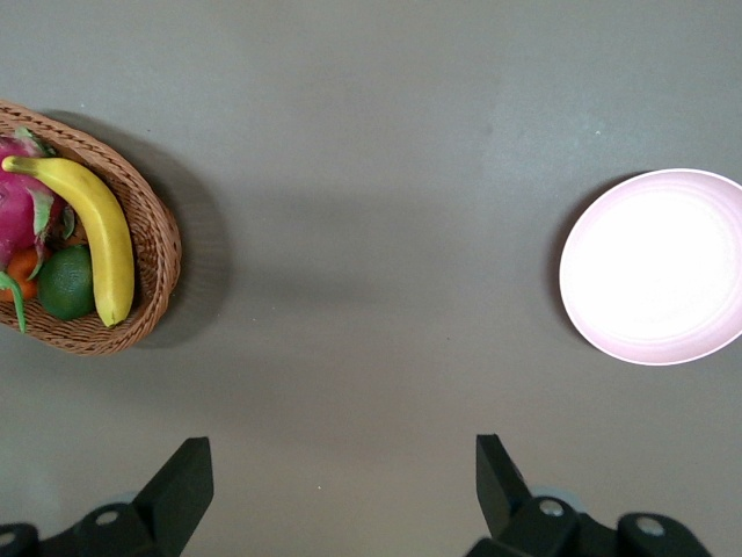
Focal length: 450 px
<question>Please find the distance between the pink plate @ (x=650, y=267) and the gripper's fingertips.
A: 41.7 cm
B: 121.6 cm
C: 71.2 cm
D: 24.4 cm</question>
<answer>A</answer>
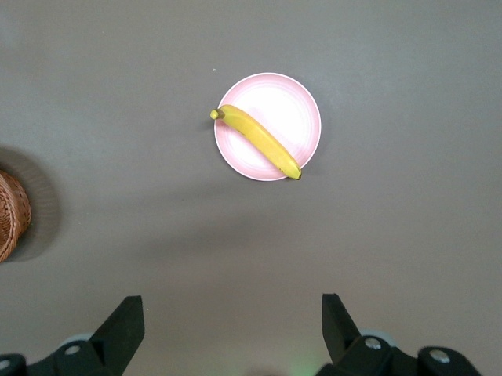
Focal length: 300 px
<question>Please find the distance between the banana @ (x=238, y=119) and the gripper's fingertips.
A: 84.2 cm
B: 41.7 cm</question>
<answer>B</answer>
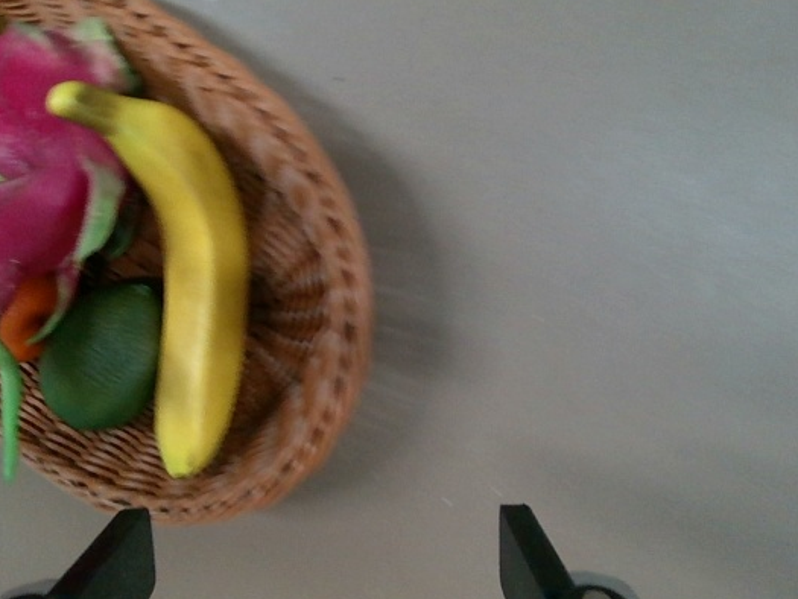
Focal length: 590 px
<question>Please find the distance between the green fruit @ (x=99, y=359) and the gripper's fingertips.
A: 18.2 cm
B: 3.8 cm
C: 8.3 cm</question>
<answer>A</answer>
